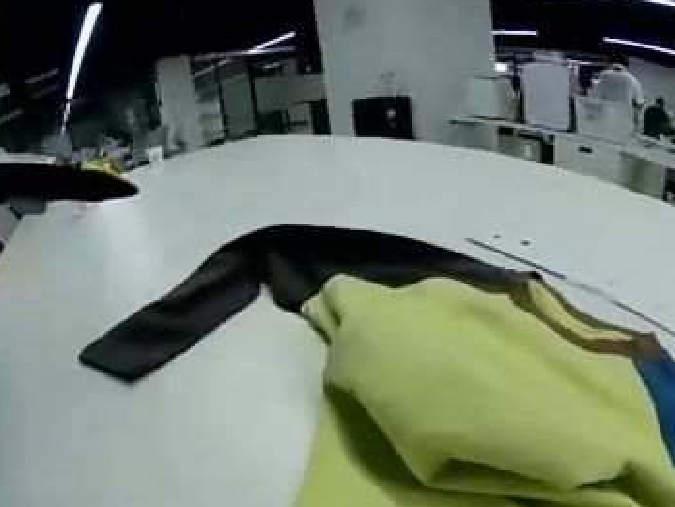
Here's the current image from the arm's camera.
Distance from camera to the point at (236, 84): does it exceed 3.4 m? Answer yes or no. Yes
Determine whether the point at (347, 231) or the point at (459, 415) is closer to the camera. The point at (459, 415)
What's the distance to the point at (43, 78) from the camera position? I need it in meters. Roughly 4.08 m
Find the distance between the point at (265, 490) and the point at (43, 78). I need it in meters. Roughly 6.06 m
Okay, the point at (356, 18) versus the point at (300, 33): which one's closer to the camera? The point at (356, 18)
Report the depth value at the point at (265, 490). I need it in meters. Roughly 0.16 m
